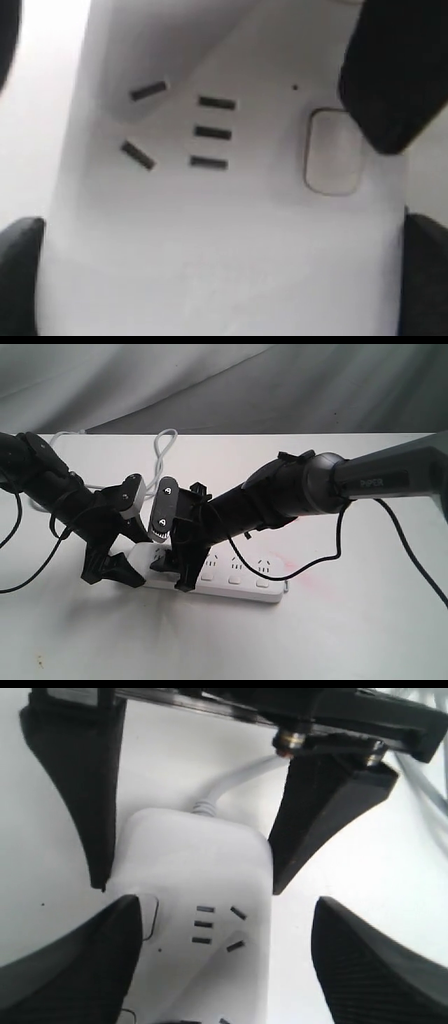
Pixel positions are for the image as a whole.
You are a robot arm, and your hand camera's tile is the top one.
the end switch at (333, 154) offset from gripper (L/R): Right: 0.021 meters
